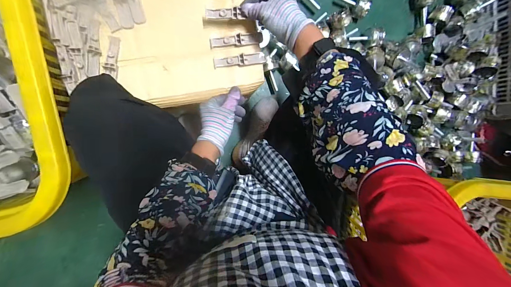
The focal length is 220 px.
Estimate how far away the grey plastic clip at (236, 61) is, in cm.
42.2
